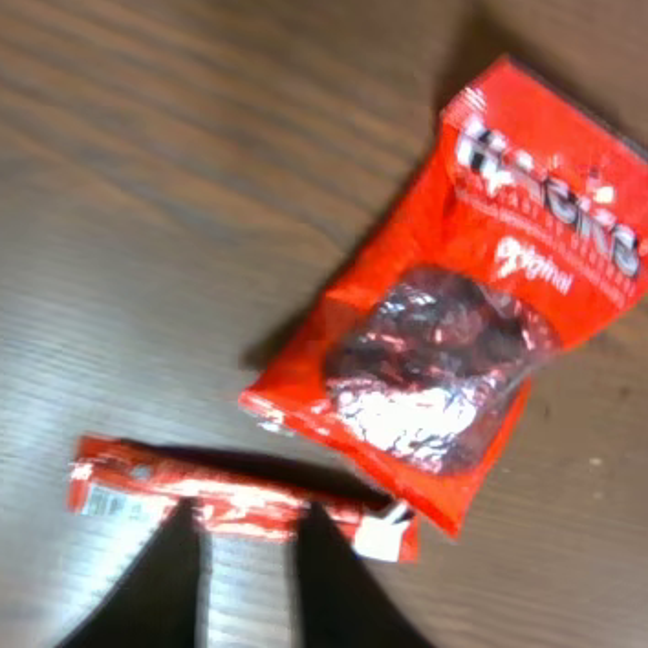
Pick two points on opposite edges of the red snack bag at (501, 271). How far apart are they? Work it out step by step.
Actual span ≈ 15.5 cm
Edge pixels: (361, 469), (603, 129)
Span in the image = √((603 - 361)² + (469 - 129)²) = 417 px
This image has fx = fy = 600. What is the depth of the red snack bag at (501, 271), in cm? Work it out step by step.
Depth = focal length · actual span / span in the image = 600 · 15.5 / 417 = 22.3 cm
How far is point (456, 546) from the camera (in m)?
0.279
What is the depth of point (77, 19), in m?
0.209
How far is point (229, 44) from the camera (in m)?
0.216
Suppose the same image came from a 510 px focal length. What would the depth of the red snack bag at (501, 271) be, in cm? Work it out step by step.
Depth = focal length · actual span / span in the image = 510 · 15.5 / 417 = 19.0 cm
